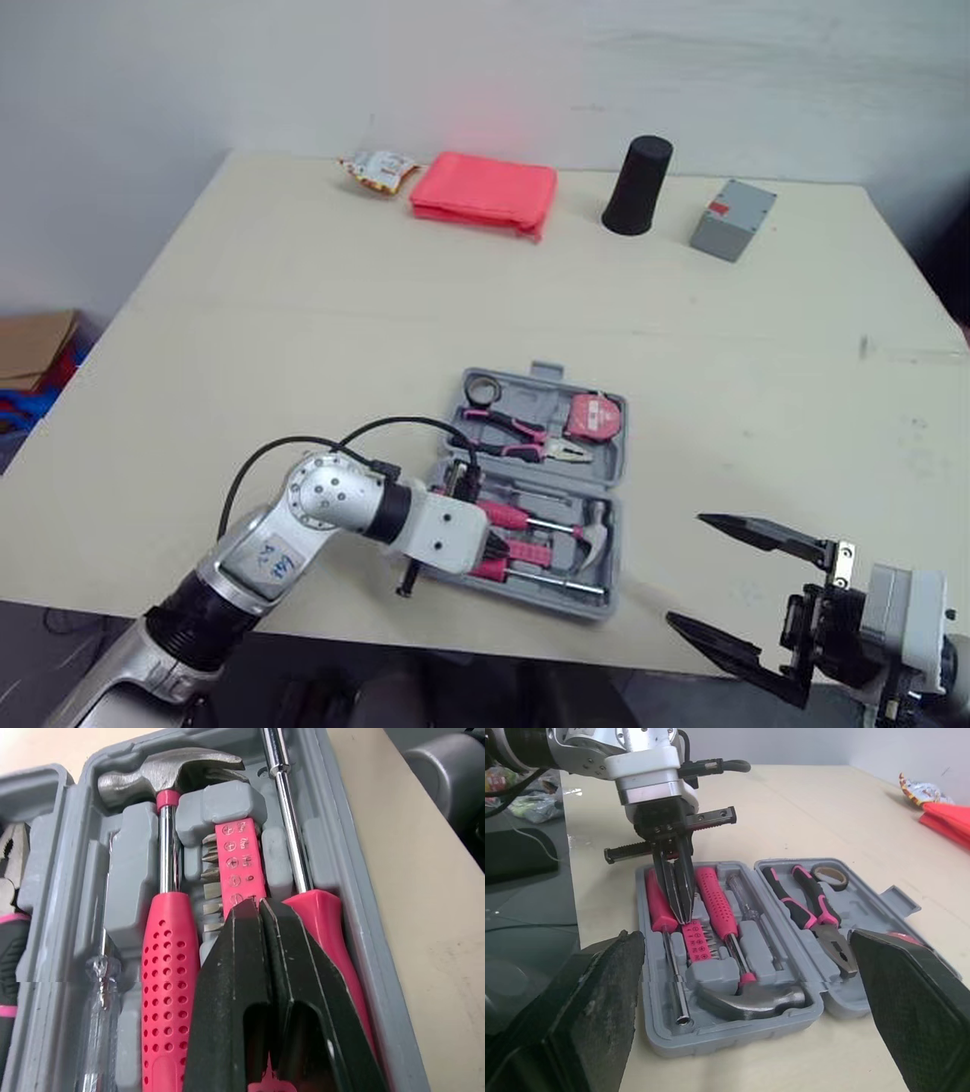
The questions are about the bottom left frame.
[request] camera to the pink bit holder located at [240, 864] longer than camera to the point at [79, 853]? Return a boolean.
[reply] false
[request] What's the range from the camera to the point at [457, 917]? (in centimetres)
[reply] 10.1 centimetres
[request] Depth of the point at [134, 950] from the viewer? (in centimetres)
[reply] 12.1 centimetres
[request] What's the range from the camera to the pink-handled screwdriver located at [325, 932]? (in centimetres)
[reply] 9.3 centimetres
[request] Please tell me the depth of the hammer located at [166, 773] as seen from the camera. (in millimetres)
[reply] 145 millimetres
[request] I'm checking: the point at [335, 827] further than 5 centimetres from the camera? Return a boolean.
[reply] true
